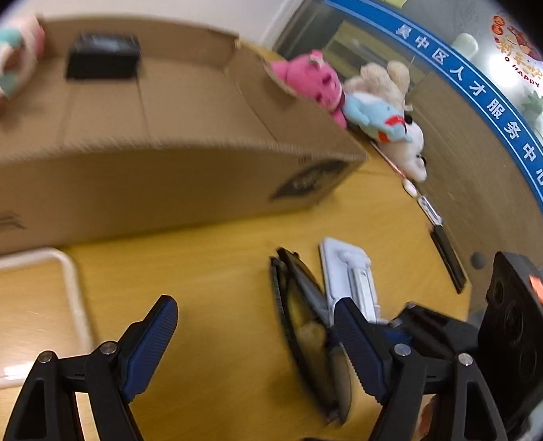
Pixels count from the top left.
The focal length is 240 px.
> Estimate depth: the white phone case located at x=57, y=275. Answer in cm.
10.4 centimetres.
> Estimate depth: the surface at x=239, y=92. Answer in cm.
36.1 centimetres.
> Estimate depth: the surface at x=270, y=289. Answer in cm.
18.6 centimetres.
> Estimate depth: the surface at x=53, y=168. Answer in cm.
7.2 centimetres.
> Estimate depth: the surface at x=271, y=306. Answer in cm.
17.8 centimetres.
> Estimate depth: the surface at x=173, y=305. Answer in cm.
10.2 centimetres.
